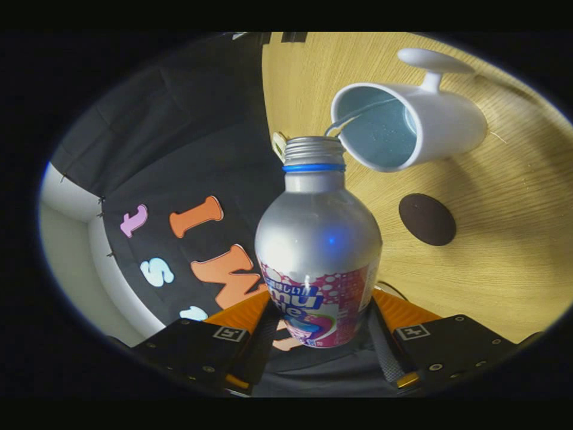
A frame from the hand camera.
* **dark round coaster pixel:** 427,219
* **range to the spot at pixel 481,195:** 10 cm.
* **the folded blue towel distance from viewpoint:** No folded blue towel visible.
